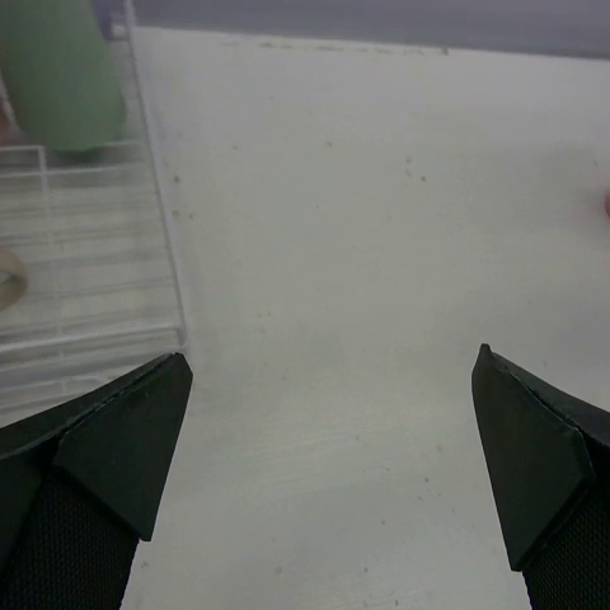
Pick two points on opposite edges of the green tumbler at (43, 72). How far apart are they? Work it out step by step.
True size ≈ 7.5 cm
Edges: (6, 84), (110, 52)
Size in pixels = √((110 - 6)² + (84 - 52)²) = 109 px
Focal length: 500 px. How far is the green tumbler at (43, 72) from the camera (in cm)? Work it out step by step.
Depth = focal length · true size / size in pixels = 500 · 7.5 / 109 = 34.4 cm
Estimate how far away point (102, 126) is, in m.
0.393
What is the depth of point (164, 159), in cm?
46.9
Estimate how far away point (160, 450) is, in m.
0.132
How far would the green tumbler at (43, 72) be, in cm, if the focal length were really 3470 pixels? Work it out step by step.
Depth = focal length · true size / size in pixels = 3470 · 7.5 / 109 = 238.8 cm
